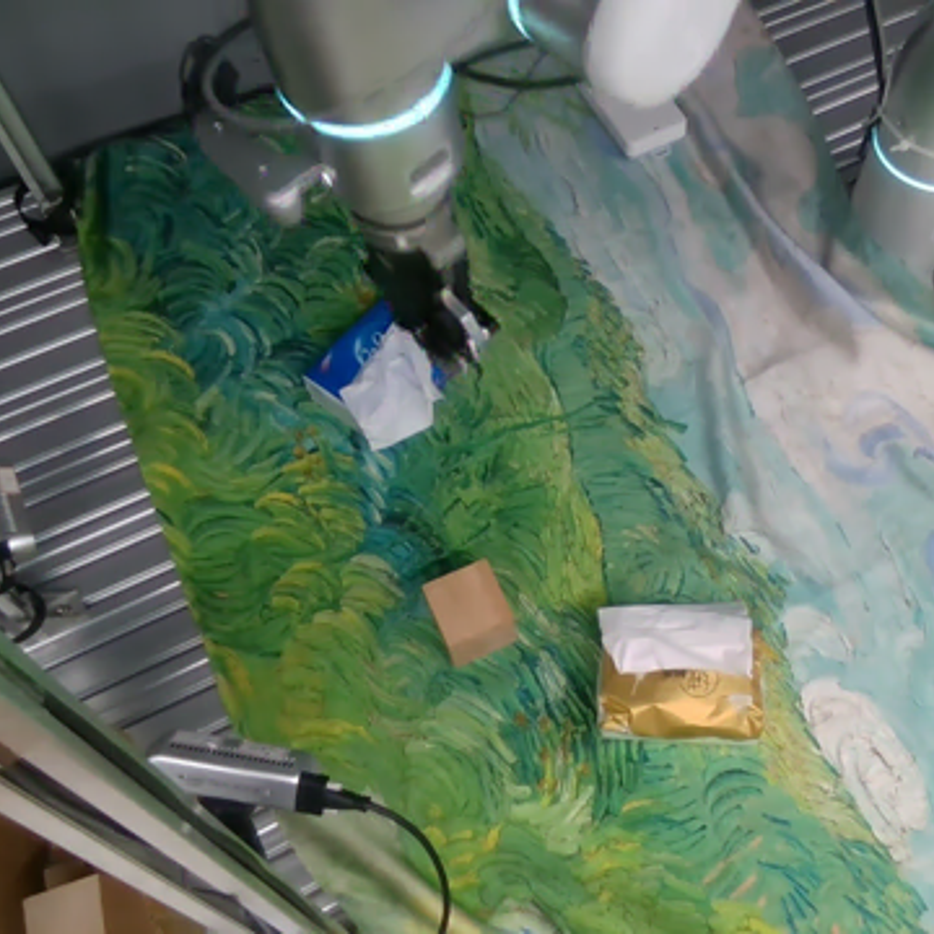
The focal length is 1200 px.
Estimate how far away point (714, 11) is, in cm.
62.6
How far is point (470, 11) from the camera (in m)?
0.637
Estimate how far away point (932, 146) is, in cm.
103.8
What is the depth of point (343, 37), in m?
0.608
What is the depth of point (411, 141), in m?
0.692
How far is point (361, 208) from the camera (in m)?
0.732
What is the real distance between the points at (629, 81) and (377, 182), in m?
0.175
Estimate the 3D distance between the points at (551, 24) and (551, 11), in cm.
0.7
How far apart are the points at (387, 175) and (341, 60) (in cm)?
9.1
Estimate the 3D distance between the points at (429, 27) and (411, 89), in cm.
3.9
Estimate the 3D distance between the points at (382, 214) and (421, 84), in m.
0.099
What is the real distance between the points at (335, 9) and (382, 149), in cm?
10.6
